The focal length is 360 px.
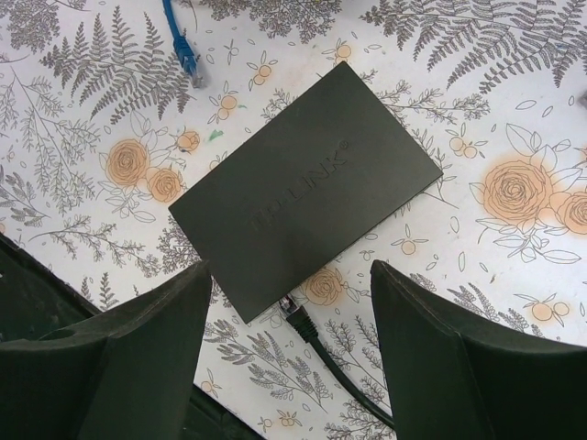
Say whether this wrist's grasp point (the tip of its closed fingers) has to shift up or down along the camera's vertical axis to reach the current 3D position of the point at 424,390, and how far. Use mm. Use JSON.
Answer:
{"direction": "down", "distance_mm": 22}

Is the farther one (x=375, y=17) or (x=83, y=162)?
(x=83, y=162)

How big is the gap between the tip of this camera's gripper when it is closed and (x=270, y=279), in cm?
8.9

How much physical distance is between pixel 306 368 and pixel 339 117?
6.78 inches

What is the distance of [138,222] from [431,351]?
0.851ft

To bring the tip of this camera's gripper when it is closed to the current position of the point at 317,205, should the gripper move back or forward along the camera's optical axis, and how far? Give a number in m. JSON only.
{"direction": "forward", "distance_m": 0.083}

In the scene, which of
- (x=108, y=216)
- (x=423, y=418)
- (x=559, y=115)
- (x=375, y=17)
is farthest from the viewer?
(x=108, y=216)

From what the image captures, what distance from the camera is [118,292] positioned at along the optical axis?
28.7 cm

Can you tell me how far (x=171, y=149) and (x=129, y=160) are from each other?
38 millimetres

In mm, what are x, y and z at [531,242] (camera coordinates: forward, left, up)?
(227, -151, -12)

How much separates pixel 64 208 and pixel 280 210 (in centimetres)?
19.9

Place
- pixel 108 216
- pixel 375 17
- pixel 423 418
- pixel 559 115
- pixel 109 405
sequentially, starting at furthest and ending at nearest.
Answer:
pixel 108 216 → pixel 375 17 → pixel 559 115 → pixel 423 418 → pixel 109 405

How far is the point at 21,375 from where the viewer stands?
0.159ft

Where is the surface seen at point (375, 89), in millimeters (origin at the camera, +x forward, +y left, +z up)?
(256, -58, 96)

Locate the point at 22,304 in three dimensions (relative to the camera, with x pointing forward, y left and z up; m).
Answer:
(0.310, 0.236, -0.070)

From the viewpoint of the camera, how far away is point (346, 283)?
250 millimetres

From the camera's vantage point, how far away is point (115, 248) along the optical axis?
0.956 feet

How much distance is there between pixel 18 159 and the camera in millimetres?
320

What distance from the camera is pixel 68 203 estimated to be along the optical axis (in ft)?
1.00

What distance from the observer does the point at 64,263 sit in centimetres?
30.1

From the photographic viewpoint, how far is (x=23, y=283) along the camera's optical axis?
312 millimetres

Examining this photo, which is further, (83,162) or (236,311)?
(83,162)

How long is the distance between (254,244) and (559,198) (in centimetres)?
19.7

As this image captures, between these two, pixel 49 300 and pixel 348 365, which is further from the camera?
pixel 49 300

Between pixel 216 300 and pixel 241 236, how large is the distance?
2.36 inches

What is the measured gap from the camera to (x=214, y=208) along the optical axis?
0.25 m

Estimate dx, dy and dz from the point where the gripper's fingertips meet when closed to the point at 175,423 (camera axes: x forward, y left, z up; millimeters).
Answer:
(-43, 34, -40)
